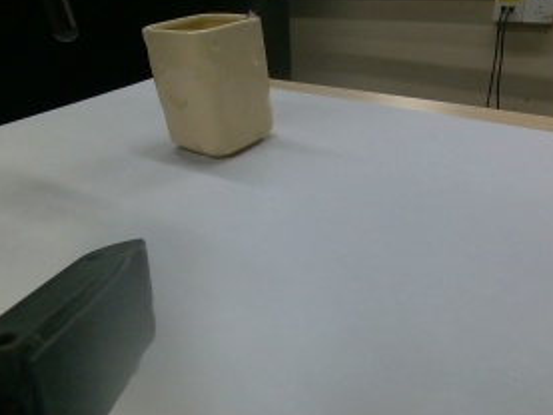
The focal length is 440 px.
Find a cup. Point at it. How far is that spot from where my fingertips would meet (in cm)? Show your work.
Where the fingertips would meet: pixel (357, 250), depth ≈ 11.2 cm
Cup: pixel (204, 46), depth ≈ 33.7 cm
Ahead = object depth - fingertip depth = 33.7 - 11.2 = 22.5 cm
Right of the fingertips ≈ -10.1 cm
Down from the fingertips ≈ -14.5 cm
Distance = √(ahead² + right² + down²) = √(22.5² + (-10.1)² + (-14.5)²) = 28.6 cm
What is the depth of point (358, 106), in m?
0.487
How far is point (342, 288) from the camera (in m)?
0.240
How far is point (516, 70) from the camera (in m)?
1.378
